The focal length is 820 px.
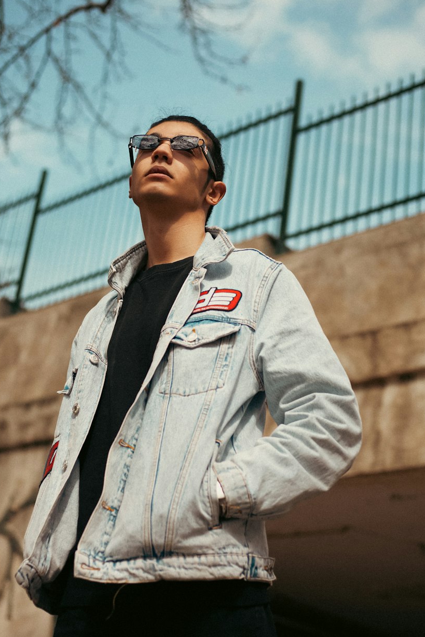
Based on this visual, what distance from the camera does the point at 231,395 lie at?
1.68m

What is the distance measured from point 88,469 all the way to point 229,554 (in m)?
0.41

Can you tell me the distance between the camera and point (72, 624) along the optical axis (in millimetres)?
1629

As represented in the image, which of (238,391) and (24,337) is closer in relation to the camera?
(238,391)

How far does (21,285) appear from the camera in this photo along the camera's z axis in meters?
6.89

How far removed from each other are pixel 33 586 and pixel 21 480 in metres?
4.07

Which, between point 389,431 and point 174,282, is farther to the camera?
point 389,431

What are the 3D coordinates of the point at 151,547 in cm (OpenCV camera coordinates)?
(-11, 42, 151)

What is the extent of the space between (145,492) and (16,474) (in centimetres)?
436

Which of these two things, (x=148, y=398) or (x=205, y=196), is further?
(x=205, y=196)

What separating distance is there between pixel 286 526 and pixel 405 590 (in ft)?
4.07

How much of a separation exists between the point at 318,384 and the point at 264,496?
0.27m

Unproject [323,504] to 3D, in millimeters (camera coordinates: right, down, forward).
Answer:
(617, 1034, 4558)

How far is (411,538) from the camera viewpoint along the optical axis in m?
4.82

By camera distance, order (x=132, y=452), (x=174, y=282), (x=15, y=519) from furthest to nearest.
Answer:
(x=15, y=519) > (x=174, y=282) > (x=132, y=452)

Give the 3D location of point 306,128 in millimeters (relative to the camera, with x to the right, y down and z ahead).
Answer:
(642, -1300, 5613)

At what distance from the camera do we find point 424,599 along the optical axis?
5.66 m

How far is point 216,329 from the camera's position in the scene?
177 cm

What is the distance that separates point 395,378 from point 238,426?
8.14 ft

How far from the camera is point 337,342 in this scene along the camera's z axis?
14.2ft

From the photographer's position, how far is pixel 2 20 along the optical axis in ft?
14.9

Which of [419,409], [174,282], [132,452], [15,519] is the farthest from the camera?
[15,519]

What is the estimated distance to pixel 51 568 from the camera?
1686 millimetres
